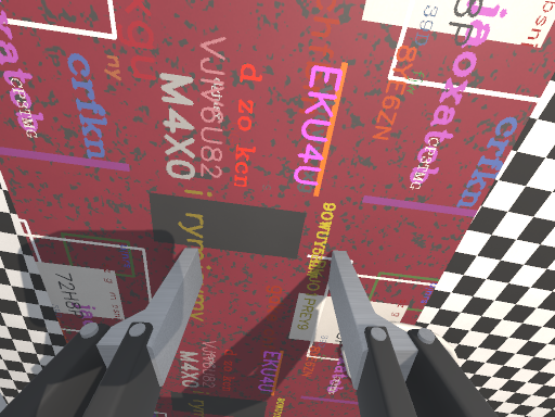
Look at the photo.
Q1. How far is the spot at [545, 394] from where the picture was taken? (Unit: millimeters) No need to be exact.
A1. approx. 176 mm

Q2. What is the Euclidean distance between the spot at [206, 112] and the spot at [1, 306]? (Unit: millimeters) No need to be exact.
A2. approx. 174 mm

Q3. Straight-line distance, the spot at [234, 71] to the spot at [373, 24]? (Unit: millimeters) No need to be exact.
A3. approx. 48 mm

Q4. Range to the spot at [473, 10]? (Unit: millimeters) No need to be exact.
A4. approx. 81 mm

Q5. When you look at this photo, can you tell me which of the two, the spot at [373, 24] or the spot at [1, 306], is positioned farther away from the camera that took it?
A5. the spot at [1, 306]

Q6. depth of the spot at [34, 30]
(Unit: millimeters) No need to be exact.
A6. approx. 87 mm

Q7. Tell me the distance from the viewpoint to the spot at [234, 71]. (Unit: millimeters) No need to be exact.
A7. approx. 91 mm

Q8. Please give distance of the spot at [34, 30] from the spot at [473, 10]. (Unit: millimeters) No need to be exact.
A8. approx. 145 mm

